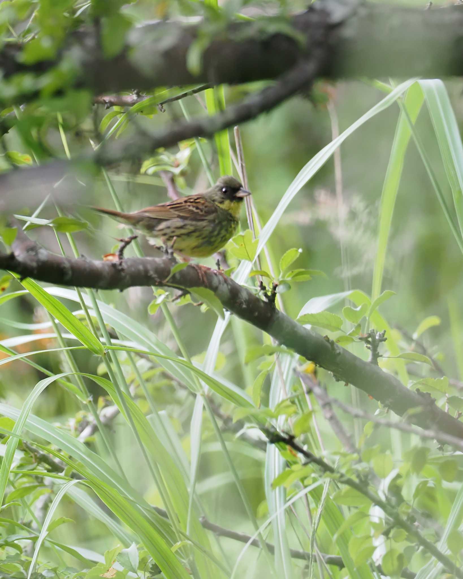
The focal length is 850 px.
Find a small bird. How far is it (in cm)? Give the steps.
Pixel: (191, 219)
Edge pixels: (94, 209), (240, 209)
Size in the image = 240 - 94 = 146 px
Real size ~ 14.5 cm
Depth = focal length * real size / size in the image = 850 * 14.5 / 146 = 84.4 cm
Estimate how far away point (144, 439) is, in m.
0.620
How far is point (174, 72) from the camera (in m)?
0.419
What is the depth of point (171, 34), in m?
0.417
